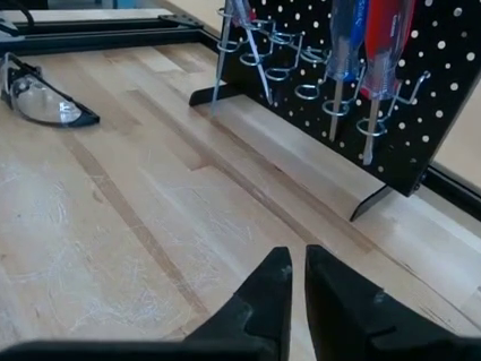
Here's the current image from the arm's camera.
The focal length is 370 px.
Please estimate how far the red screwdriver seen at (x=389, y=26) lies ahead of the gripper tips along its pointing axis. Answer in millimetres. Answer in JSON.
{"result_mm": 185}
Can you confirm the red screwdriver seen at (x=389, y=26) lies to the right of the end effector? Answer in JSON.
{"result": true}
